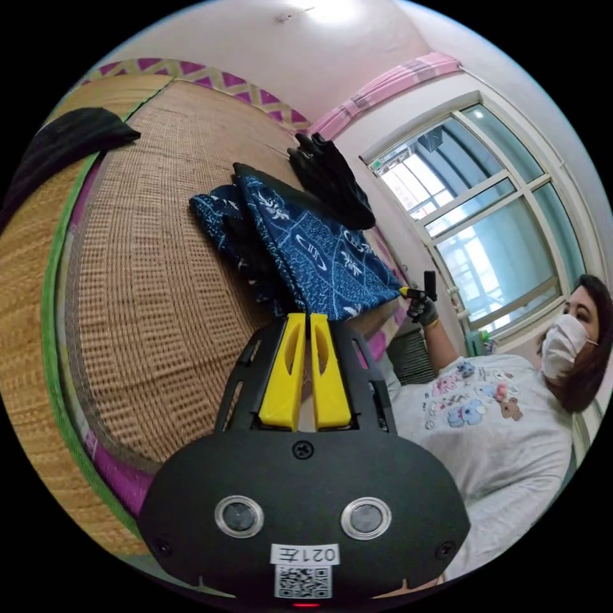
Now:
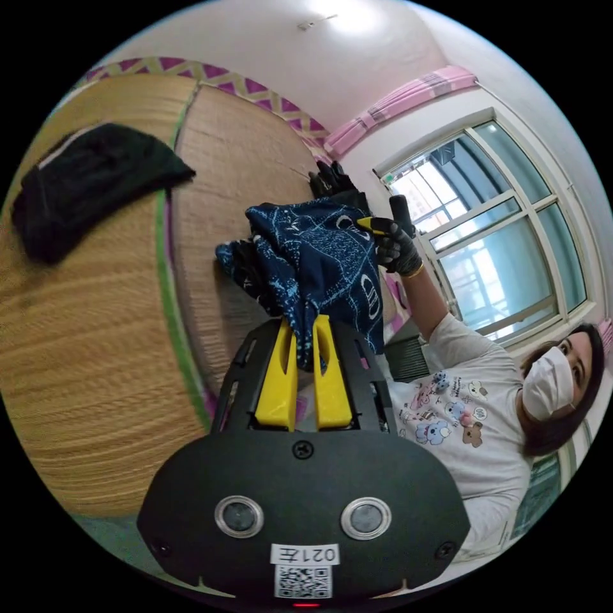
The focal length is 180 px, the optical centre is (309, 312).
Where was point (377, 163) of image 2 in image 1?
[364, 150]
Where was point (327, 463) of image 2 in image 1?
on the gripper
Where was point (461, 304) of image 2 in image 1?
[461, 292]
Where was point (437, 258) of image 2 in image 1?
[434, 244]
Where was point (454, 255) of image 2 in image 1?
[448, 242]
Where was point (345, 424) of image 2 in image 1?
on the gripper
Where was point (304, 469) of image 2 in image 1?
on the gripper
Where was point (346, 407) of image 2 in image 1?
on the gripper
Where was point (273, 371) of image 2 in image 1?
moved
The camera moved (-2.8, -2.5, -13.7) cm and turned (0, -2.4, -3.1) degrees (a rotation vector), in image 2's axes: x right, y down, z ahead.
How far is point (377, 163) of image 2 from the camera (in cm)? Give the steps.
Match in image 1: (364, 150)
Lens distortion: too large to triangulate
Depth ~ 139.7 cm
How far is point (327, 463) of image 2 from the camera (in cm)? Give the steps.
Match in image 1: it moves with the camera, so can't triangulate
Depth ~ 4.2 cm
